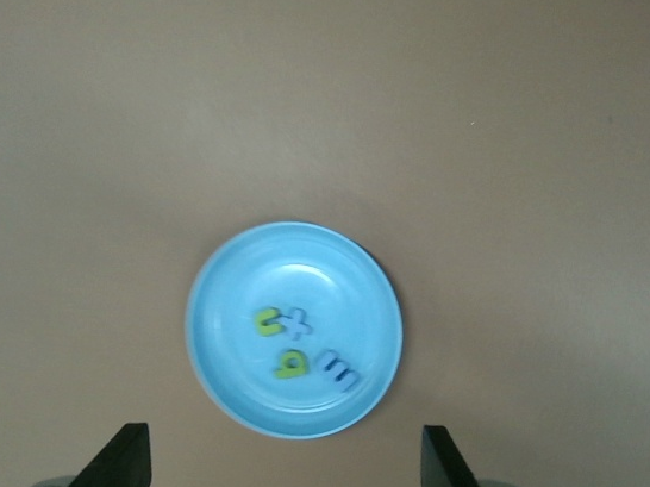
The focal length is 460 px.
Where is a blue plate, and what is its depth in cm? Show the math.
Location: (295, 331)
Edges: (186, 329), (401, 329)
Size in the image = 401 - 186 = 215 px
Actual size ≈ 20.0 cm
Depth = focal length × actual size / size in the image = 460 × 20.0 / 215 = 42.8 cm
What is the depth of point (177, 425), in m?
0.472
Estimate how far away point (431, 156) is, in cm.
41.0
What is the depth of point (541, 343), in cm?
40.4
